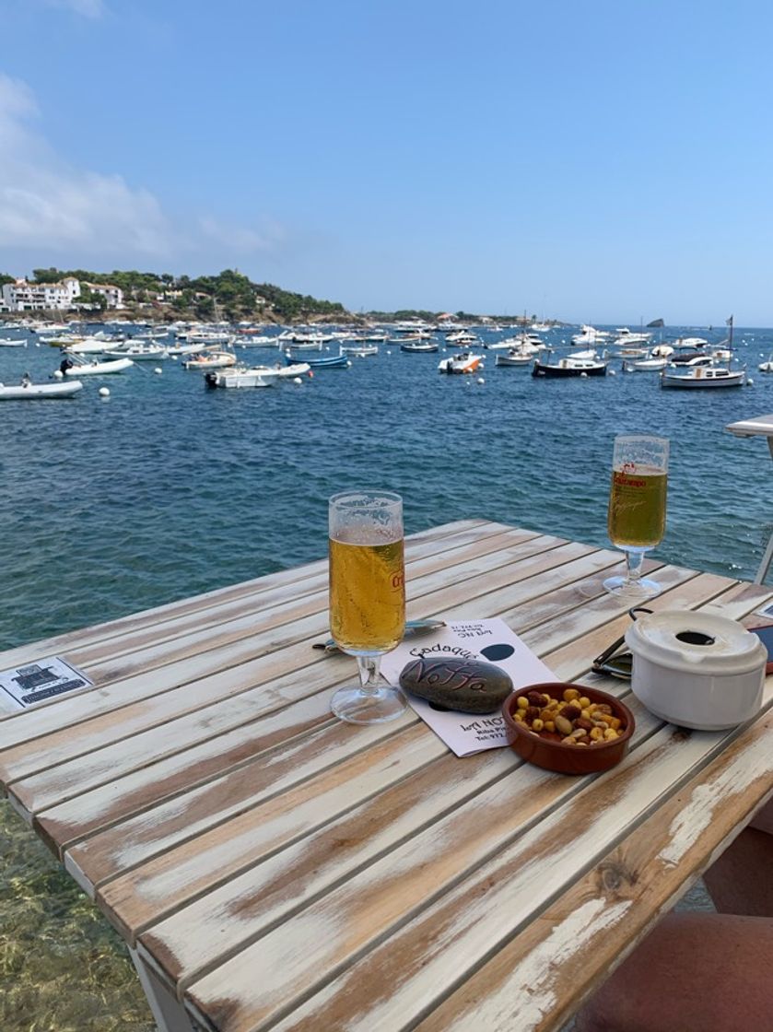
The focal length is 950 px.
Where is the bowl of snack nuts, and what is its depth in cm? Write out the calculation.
Location: (568, 727)
Opposite edges: (503, 715), (629, 738)
Apparent size = sqrt((629 - 503)^2 + (738 - 715)^2) = 128 px
True size: about 9.8 cm
Depth = focal length * true size / apparent size = 950 * 9.8 / 128 = 72.7 cm
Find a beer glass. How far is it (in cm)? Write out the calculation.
Location: (368, 598)
Opposite edges: (366, 490), (369, 721)
Apparent size = sqrt((369 - 366)^2 + (721 - 490)^2) = 231 px
True size: about 18.8 cm
Depth = focal length * true size / apparent size = 950 * 18.8 / 231 = 77.3 cm
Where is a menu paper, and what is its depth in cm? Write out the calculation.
Location: (467, 647)
Opposite edges: (415, 711), (525, 645)
Apparent size = sqrt((525 - 415)^2 + (711 - 645)^2) = 128 px
True size: about 11.9 cm
Depth = focal length * true size / apparent size = 950 * 11.9 / 128 = 88.3 cm
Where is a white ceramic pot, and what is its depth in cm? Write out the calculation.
Location: (696, 669)
Opposite edges: (626, 639), (762, 696)
Apparent size = sqrt((762 - 626)^2 + (696 - 639)^2) = 147 px
True size: about 11.7 cm
Depth = focal length * true size / apparent size = 950 * 11.7 / 147 = 75.6 cm
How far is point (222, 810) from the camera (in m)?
0.680
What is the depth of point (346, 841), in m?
0.644
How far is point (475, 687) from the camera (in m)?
0.795
